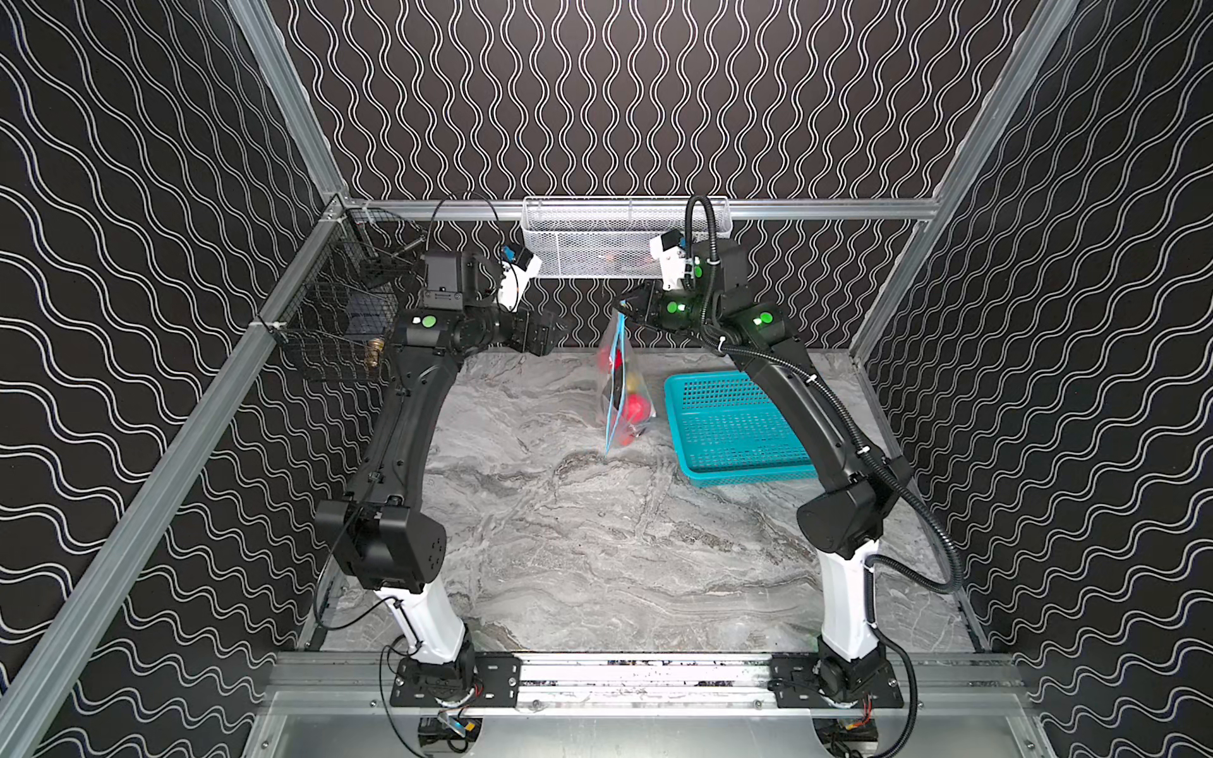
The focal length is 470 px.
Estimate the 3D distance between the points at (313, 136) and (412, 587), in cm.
80.2
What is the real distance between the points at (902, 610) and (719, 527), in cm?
33.8
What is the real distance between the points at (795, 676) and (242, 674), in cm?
85.5
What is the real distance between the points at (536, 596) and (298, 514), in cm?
44.3
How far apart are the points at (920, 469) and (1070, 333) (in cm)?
43.7
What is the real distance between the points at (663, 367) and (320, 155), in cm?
82.5
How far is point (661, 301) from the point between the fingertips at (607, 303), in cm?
11.7
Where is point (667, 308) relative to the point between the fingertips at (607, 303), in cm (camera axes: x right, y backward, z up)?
8.5, 9.2, -2.6
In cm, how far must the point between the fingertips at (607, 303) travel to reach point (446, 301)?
26.2
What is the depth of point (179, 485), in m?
0.561
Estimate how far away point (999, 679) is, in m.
0.773
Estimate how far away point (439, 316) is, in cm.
55.3
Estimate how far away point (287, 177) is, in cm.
81.3
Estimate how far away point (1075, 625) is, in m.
0.657
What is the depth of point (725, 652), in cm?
79.5
